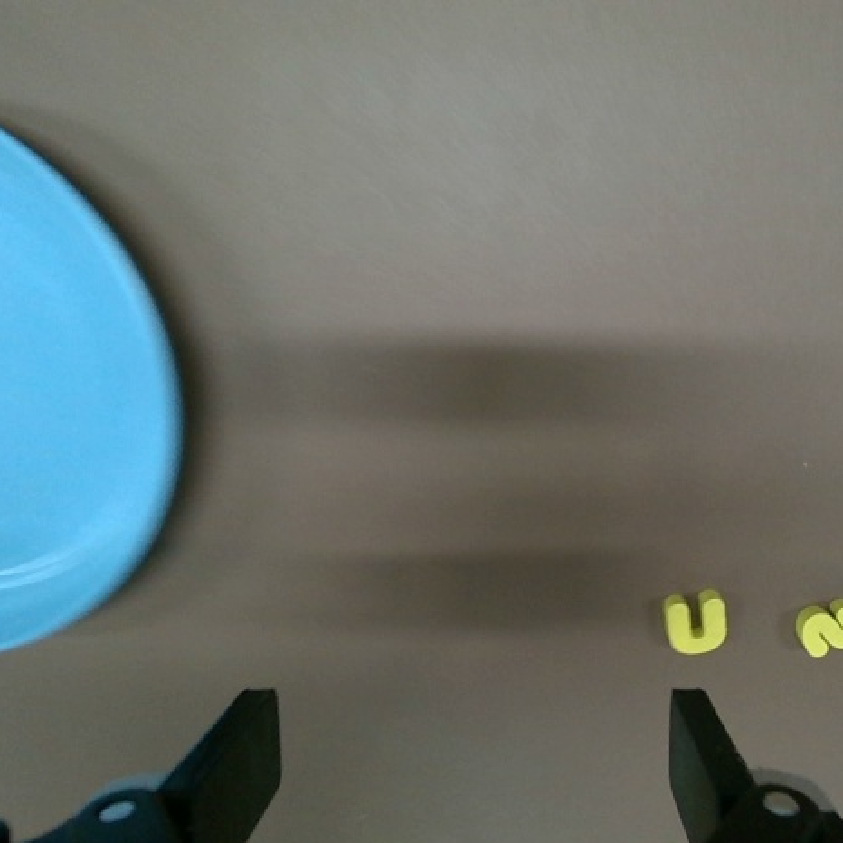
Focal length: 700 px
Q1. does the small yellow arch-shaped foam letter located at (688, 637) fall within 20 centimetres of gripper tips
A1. Yes.

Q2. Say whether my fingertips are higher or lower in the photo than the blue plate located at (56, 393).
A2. The fingertips are lower in the photo.

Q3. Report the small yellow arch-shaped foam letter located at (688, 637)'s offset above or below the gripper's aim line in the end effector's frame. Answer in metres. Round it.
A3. Move the gripper 0.03 metres down.

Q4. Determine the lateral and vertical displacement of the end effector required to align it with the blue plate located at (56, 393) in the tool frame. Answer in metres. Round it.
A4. Go 0.16 metres to the left and 0.07 metres up.

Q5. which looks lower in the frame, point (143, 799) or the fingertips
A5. In the frame, point (143, 799) appears lower than the fingertips.

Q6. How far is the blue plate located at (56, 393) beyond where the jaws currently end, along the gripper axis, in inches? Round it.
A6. 4 inches or so.

